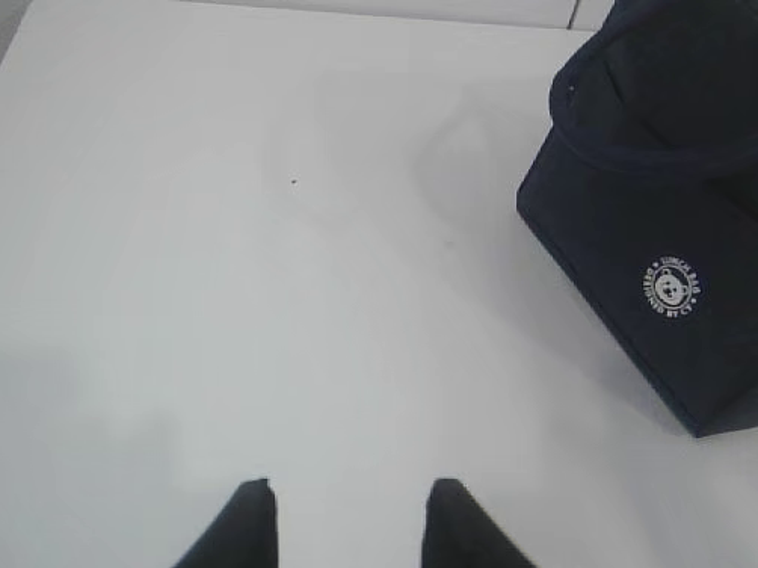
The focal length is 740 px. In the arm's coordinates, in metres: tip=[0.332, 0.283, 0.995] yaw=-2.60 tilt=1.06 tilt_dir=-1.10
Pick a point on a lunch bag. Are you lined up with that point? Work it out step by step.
Lunch bag: at (692, 210)
Where the gripper would land if it went straight down: below the image
Error right in the image: about 0.197 m
Error up in the image: about 0.248 m
Image right, in the arm's axes = (cos(yaw), sin(yaw)) = (cos(-2.60), sin(-2.60)) = (-0.857, -0.516)
Image up, in the arm's axes = (-sin(yaw), cos(yaw)) = (0.516, -0.857)
Move = error right * image right + error up * image up = 0.197 * (-0.857, -0.516) + 0.248 * (0.516, -0.857) = (-0.041, -0.314) m
Goal = tip + move = (0.332, 0.283) + (-0.041, -0.314) = (0.291, -0.031) m
Distance to move = sqrt((-0.041)^2 + (-0.314)^2) = 0.317 m
Lined up (within 0.02 m)? 0.317 >= 0.02, so no
